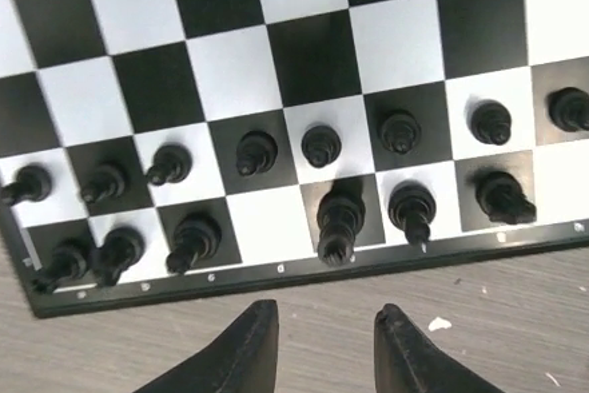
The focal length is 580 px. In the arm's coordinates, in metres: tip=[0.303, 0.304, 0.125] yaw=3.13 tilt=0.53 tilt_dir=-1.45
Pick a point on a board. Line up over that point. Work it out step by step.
Board: pixel (275, 102)
Spot straight below the gripper: (342, 211)
Error right in the image ≈ -0.026 m
Error up in the image ≈ 0.043 m
Image right, in the arm's axes = (cos(yaw), sin(yaw)) = (cos(3.13), sin(3.13)) = (-1.000, 0.012)
Image up, in the arm's axes = (-sin(yaw), cos(yaw)) = (-0.012, -1.000)
Move = error right * image right + error up * image up = -0.026 * (-1.000, 0.012) + 0.043 * (-0.012, -1.000) = (0.025, -0.043) m
Target = tip + move = (0.303, 0.304) + (0.025, -0.043) = (0.328, 0.261) m
Distance to move = sqrt(0.025^2 + (-0.043)^2) = 0.050 m
Lined up already (within 0.02 m)? 0.050 >= 0.02, so no
